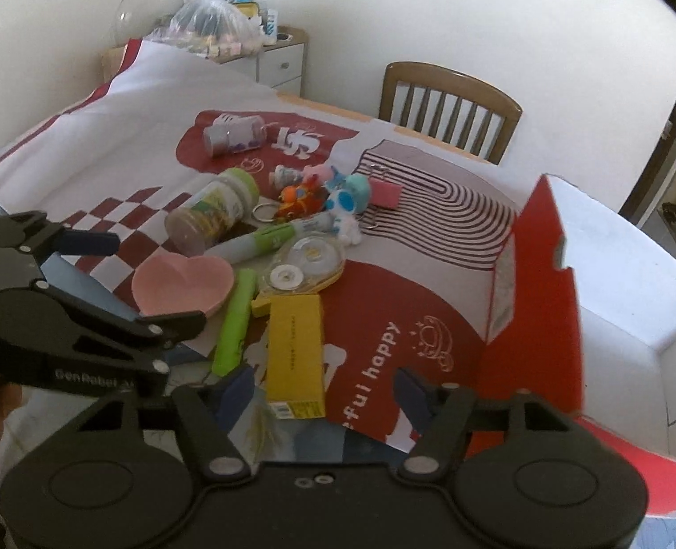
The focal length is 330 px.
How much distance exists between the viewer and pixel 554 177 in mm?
217

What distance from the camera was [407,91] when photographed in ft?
3.076

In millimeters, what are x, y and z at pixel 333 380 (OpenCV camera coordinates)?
(-3, 65, 196)

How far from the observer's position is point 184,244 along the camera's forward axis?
240mm

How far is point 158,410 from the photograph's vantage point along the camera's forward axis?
0.073 meters

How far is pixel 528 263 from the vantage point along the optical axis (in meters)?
0.203

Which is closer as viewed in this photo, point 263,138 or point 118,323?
point 118,323

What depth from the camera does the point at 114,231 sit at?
250 mm

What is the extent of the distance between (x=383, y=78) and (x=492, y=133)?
1.287 feet

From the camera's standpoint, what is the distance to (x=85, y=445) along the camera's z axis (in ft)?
0.156

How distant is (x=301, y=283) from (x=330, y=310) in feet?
0.091

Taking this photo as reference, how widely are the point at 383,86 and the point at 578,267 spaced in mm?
885

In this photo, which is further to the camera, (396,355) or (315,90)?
(315,90)

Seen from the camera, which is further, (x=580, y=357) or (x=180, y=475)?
(x=580, y=357)

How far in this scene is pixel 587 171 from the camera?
86.2 cm

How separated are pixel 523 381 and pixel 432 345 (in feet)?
0.280

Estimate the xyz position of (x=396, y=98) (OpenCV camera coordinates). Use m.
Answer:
(0.194, -0.576, 0.961)

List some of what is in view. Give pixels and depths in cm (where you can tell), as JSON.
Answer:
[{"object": "green marker", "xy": [234, 328], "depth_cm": 20.1}, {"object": "open red shoebox", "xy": [550, 279], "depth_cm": 16.0}, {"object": "yellow box", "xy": [294, 350], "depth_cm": 17.6}, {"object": "wooden chair", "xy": [450, 80], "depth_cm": 86.2}, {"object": "small clear jar", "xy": [234, 134]}, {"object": "pink heart-shaped dish", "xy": [183, 283], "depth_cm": 21.3}]
